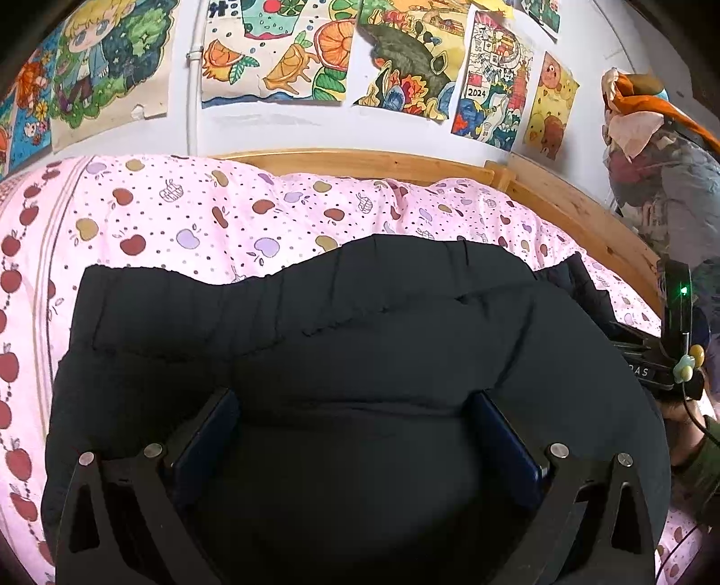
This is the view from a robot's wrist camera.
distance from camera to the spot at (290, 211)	0.235 meters.
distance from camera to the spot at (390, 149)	0.526 meters.
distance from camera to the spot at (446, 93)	0.459 meters.
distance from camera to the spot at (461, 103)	0.486 meters.
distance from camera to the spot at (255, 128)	0.393 meters.
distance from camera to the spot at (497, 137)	0.586 meters.
